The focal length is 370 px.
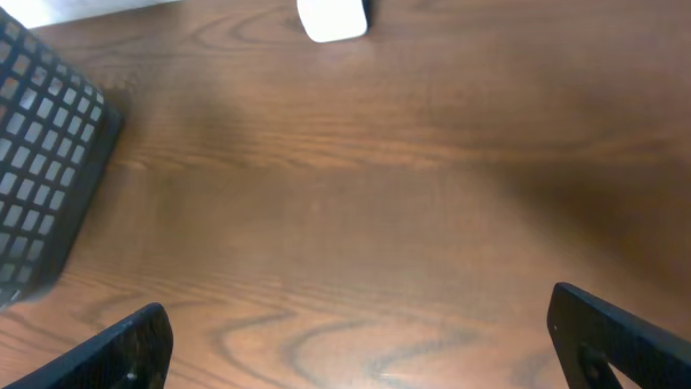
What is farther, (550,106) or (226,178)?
(226,178)

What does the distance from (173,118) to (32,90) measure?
0.562 ft

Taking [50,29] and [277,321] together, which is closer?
[277,321]

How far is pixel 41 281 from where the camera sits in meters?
0.516

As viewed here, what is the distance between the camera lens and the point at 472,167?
1.334 feet

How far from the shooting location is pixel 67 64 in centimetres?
52.4

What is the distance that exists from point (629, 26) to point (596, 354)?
475mm

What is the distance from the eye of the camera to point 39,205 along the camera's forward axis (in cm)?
49.7

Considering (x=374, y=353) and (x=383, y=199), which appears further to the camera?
(x=383, y=199)

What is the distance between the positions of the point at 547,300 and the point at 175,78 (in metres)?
0.620

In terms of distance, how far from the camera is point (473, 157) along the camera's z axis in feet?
1.343

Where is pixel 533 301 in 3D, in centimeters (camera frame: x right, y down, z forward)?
(17.7, 10.1, 34.5)

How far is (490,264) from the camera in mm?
367

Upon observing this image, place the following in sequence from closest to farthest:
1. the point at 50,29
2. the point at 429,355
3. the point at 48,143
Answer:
1. the point at 429,355
2. the point at 48,143
3. the point at 50,29

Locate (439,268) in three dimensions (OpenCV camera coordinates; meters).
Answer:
(0.097, 0.076, 0.381)

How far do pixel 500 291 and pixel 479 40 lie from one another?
30.5cm

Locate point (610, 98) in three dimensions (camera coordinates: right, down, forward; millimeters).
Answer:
(281, -101, 385)

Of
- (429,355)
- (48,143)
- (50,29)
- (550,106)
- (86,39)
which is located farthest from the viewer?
(50,29)

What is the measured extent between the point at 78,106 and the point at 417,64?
48.6cm

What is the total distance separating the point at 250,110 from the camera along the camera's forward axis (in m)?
0.538

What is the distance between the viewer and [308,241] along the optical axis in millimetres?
438

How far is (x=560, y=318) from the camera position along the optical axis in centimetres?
9.1

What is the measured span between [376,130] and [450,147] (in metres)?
0.094
